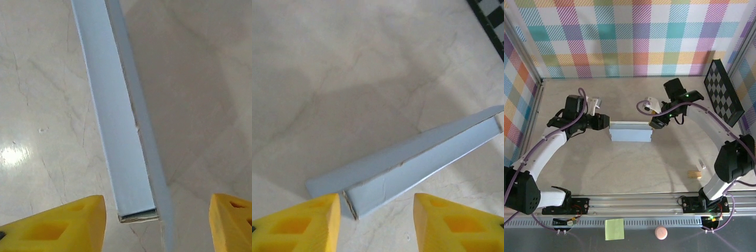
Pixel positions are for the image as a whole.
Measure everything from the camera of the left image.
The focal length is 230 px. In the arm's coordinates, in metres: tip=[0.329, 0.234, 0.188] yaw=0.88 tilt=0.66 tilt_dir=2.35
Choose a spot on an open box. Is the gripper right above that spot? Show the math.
Open box: pixel (116, 127)
Where the gripper would land: (152, 195)
Offset right in the picture: about -0.021 m
Offset up in the picture: about 0.041 m
Picture right, in the arm's axes = (cos(yaw), sin(yaw)) = (cos(0.88), sin(0.88)) = (0.637, 0.771)
Picture up, in the arm's axes = (-sin(yaw), cos(yaw)) = (-0.771, 0.637)
Move = offset right * picture right + offset up * picture up = -0.021 * (0.637, 0.771) + 0.041 * (-0.771, 0.637) = (-0.045, 0.010) m
Target = tip + move = (0.329, 0.234) + (-0.045, 0.010) = (0.284, 0.244) m
Distance to move = sqrt((-0.045)^2 + 0.010^2) = 0.046 m
Lined up (within 0.02 m)? 0.046 >= 0.02, so no
